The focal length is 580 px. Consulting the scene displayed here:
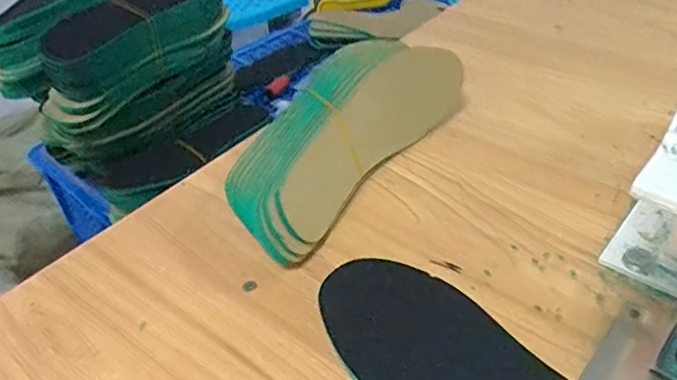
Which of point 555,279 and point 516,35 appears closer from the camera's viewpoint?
point 555,279

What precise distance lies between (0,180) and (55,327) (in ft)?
3.431

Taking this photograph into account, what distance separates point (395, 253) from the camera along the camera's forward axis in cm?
43.8

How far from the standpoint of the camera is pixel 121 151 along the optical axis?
843mm

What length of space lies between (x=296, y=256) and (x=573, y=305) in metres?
0.201

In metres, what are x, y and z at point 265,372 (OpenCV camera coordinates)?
(-0.048, 0.121, 0.383)

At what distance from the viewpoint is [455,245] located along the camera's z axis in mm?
448

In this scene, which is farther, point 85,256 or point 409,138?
point 409,138

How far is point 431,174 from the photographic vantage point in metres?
0.515

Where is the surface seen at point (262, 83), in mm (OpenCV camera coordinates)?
(-153, -215, 1183)

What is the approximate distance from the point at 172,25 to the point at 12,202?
0.823 meters

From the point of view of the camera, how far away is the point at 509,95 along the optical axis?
0.612m

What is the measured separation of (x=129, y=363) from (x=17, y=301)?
4.85 inches

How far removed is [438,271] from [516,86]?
29.0 centimetres

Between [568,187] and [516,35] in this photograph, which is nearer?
[568,187]

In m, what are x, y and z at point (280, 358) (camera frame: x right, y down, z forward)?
(-0.039, 0.114, 0.391)

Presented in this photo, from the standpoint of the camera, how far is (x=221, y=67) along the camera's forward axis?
898 millimetres

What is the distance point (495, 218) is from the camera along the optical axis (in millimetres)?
468

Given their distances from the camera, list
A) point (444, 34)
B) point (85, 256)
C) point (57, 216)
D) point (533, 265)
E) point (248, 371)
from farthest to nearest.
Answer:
point (57, 216) > point (444, 34) > point (85, 256) > point (533, 265) > point (248, 371)

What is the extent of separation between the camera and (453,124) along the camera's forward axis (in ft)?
1.866

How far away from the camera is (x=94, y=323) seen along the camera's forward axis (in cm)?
42.7

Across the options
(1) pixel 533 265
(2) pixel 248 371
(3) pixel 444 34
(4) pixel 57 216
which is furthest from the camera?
(4) pixel 57 216

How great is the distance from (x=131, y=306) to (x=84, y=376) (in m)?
0.060
